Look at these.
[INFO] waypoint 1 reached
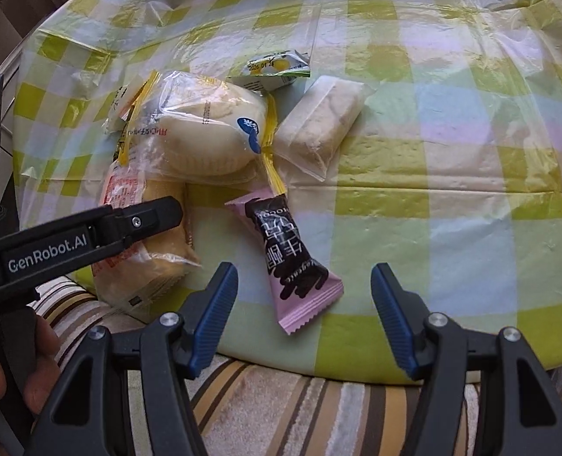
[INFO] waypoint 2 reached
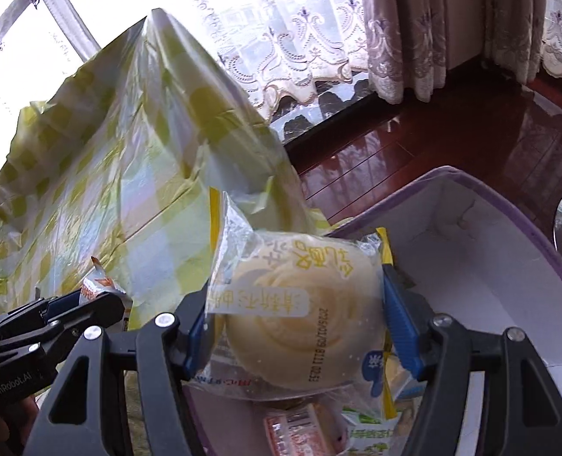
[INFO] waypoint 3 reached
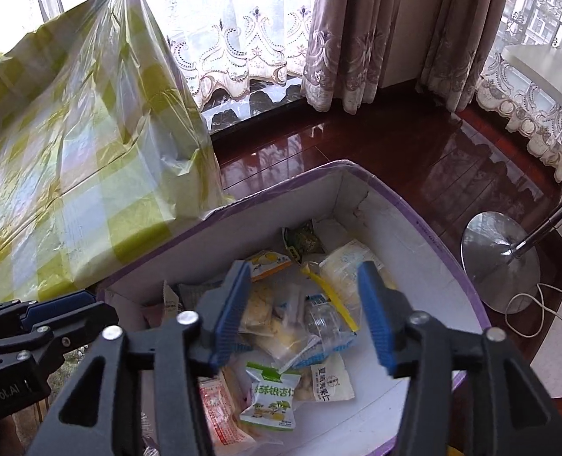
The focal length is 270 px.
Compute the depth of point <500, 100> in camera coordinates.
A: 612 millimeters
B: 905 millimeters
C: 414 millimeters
B

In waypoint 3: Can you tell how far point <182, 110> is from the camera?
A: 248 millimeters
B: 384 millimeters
A

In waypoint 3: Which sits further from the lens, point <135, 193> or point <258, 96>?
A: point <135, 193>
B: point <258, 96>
B

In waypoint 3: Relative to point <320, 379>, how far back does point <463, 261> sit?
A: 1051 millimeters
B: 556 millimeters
B

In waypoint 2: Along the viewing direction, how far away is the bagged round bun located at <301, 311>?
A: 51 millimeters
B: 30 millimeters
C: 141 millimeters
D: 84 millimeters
D

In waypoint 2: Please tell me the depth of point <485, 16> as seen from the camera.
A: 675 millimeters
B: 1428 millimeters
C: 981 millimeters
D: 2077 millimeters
A

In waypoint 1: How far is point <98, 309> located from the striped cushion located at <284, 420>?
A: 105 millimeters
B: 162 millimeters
B

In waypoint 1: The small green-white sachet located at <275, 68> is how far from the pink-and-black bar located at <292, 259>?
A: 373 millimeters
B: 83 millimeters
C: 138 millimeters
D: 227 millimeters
C

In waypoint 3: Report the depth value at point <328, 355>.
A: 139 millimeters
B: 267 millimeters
B

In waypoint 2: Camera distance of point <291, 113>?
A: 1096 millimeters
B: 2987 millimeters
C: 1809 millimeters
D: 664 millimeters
A

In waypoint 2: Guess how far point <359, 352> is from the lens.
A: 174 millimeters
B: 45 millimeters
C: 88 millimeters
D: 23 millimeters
C

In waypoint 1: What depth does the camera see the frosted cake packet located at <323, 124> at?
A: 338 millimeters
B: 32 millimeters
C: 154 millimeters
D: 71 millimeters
C

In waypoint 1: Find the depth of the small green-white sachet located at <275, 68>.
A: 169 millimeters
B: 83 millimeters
A

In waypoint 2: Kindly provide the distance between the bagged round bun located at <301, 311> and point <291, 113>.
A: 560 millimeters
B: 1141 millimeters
B

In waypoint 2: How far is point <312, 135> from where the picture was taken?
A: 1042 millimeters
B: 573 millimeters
A

